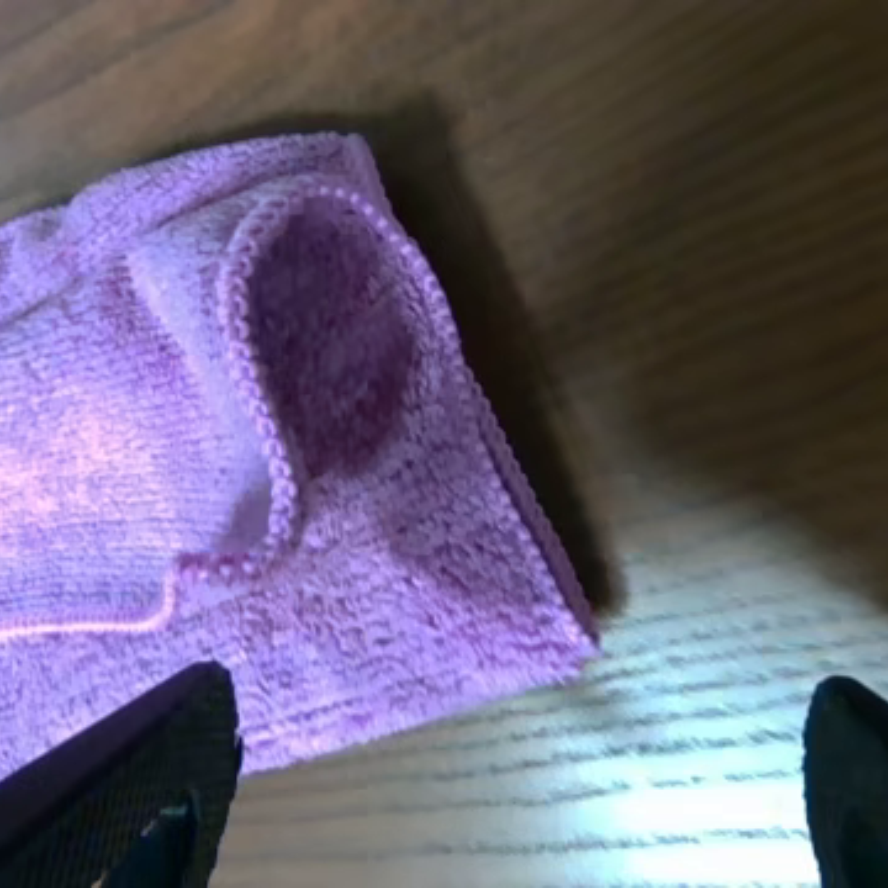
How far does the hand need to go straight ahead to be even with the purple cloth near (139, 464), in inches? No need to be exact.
Approximately 2 inches.

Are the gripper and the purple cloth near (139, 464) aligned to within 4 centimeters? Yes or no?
no

